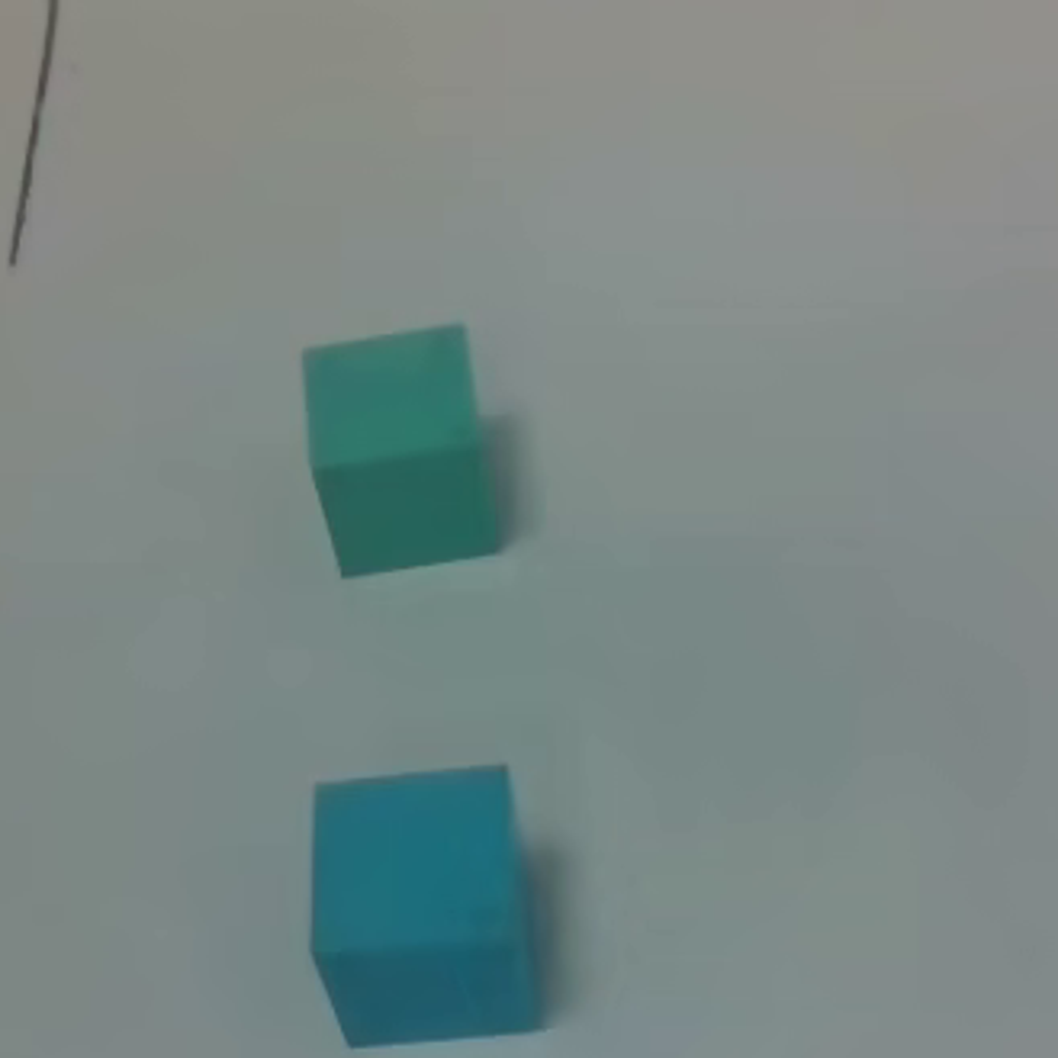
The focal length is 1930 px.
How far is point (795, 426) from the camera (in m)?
0.504
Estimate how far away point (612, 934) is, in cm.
41.0
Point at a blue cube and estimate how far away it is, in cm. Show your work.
Pixel: (429, 905)
Opposite edges: (405, 777), (433, 1039)
Span in the image = √((433 - 405)² + (1039 - 777)²) = 263 px
True span ≈ 5.4 cm
Distance = focal length · true span / span in the image = 1930 · 5.4 / 263 = 39.6 cm
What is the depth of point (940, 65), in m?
0.601
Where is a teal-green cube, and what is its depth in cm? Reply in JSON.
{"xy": [397, 445], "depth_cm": 45.5}
